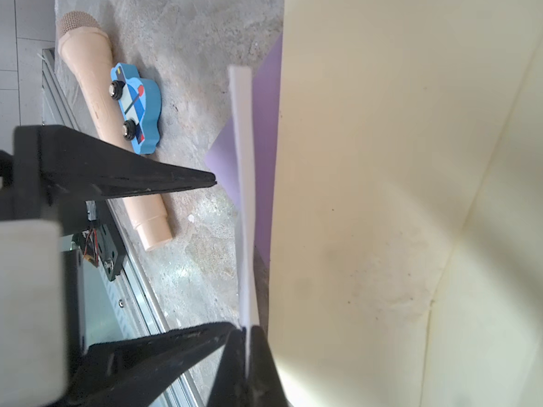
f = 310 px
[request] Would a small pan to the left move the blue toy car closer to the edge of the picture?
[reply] No.
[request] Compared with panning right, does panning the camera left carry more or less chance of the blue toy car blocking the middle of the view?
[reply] More.
